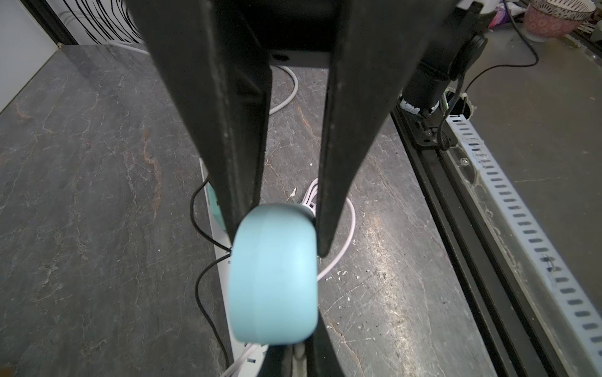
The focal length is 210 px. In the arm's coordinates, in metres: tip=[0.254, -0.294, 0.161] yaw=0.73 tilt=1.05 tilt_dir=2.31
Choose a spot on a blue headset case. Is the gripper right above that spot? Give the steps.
Blue headset case: pixel (273, 284)
Where the gripper would land: (299, 310)
Error right in the image ≈ -0.007 m
Error up in the image ≈ 0.004 m
Image right, in the arm's axes = (cos(yaw), sin(yaw)) = (cos(0.73), sin(0.73)) = (0.745, 0.667)
Image up, in the arm's axes = (-sin(yaw), cos(yaw)) = (-0.667, 0.745)
Move = error right · image right + error up · image up = -0.007 · (0.745, 0.667) + 0.004 · (-0.667, 0.745) = (-0.008, -0.002) m
Target = tip + move = (0.254, -0.294) + (-0.008, -0.002) = (0.246, -0.296) m
Distance to move = √((-0.008)² + (-0.002)²) = 0.008 m
Lined up (within 0.02 m)? 0.008 < 0.02, so yes
